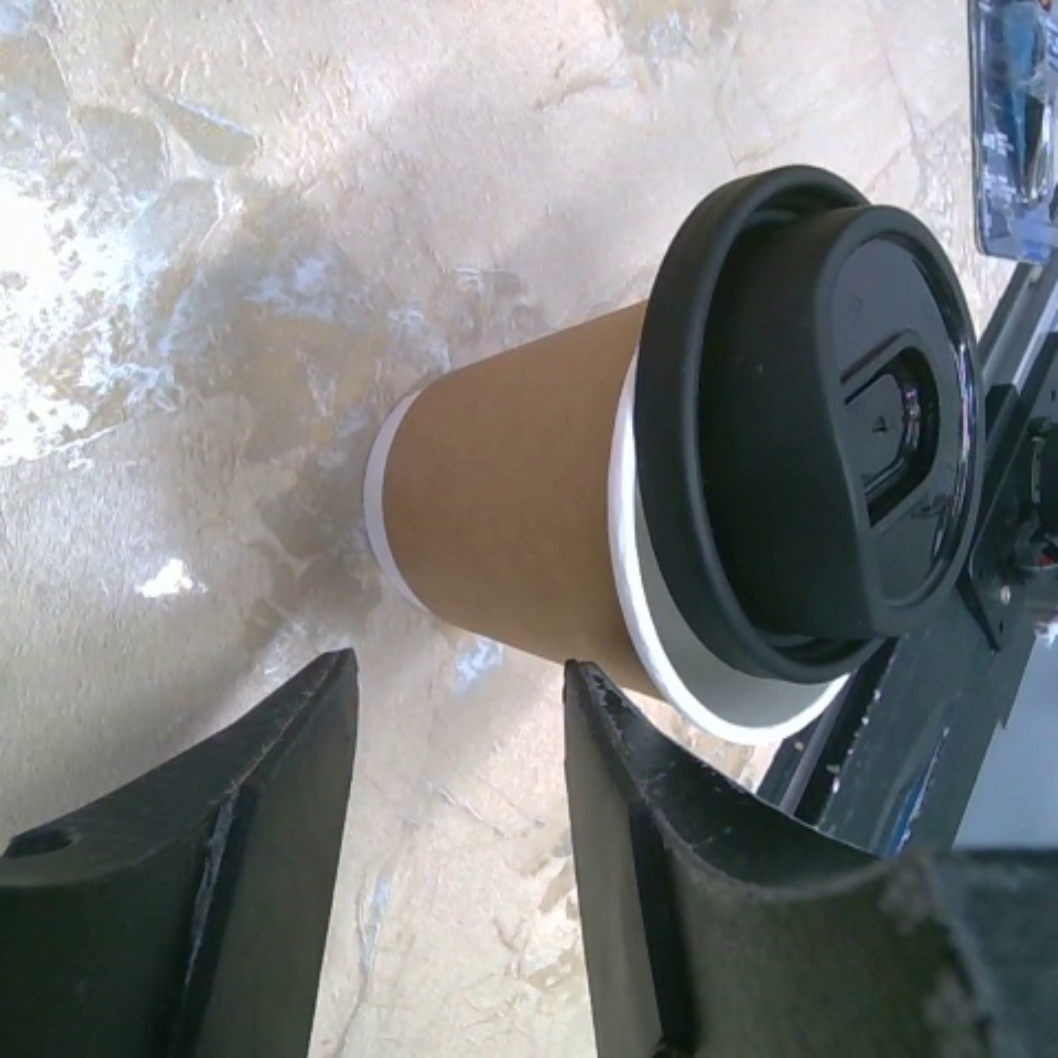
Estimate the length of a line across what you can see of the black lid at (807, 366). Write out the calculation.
True size ≈ 8.4 cm
Edges: (807, 168), (807, 679)
Apparent size = 679 − 168 = 511 px
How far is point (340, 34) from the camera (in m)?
0.196
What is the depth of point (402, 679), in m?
0.213
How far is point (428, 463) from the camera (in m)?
0.181
